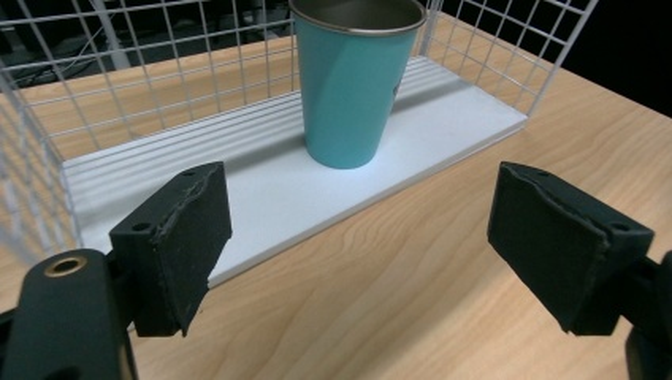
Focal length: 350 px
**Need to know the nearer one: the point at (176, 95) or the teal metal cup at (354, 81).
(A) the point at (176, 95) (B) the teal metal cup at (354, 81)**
B

